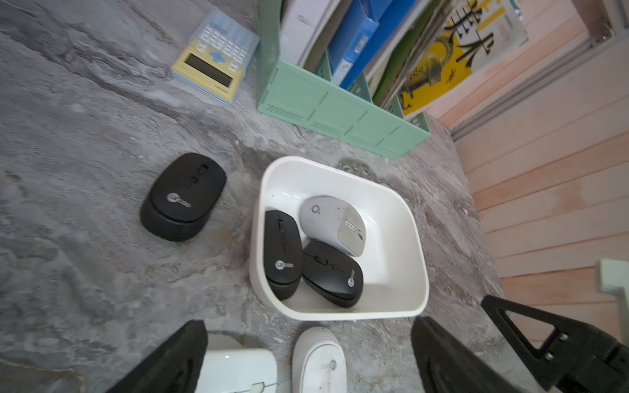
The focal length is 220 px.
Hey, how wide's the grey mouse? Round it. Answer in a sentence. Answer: Measured across, the grey mouse comes to 0.06 m.
